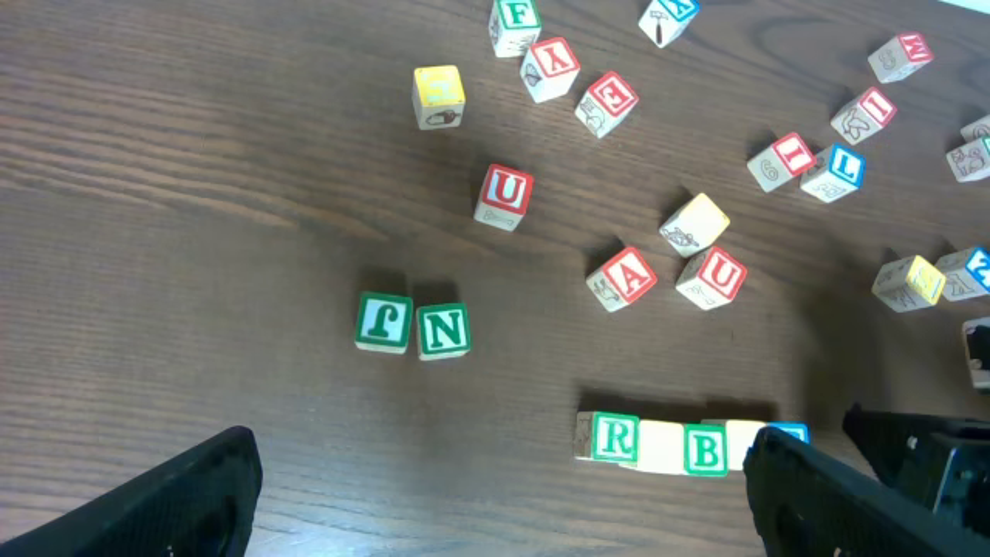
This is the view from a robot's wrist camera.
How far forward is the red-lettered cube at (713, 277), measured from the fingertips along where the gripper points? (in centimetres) about 23.9 centimetres
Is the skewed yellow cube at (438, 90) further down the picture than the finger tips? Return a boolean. false
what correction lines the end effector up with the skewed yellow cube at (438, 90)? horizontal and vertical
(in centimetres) left by 4.0 centimetres; up by 3.7 centimetres
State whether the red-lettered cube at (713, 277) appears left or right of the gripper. right
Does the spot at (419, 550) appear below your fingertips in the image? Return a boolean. true
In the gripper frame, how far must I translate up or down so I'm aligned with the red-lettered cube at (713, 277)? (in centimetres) down by 7.8 centimetres
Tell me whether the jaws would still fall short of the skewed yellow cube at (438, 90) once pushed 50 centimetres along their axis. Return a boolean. false
